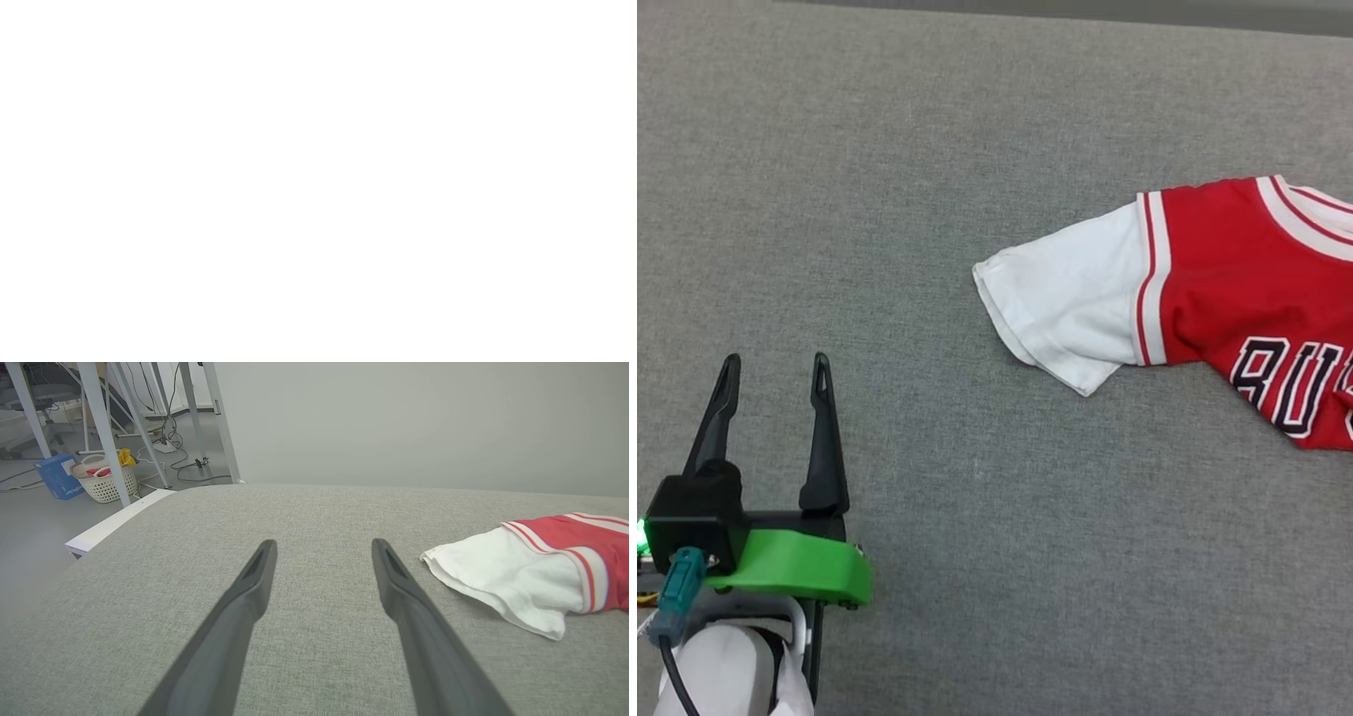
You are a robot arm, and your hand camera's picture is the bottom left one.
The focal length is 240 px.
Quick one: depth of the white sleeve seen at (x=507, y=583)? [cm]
roughly 18.3 cm
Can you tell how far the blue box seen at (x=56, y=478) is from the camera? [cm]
roughly 113.2 cm
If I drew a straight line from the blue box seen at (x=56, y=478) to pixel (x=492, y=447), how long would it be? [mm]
roughly 1783 mm
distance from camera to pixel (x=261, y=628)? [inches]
roughly 7.4 in
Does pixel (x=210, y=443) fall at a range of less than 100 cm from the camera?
no
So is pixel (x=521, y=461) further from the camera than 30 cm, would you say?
yes
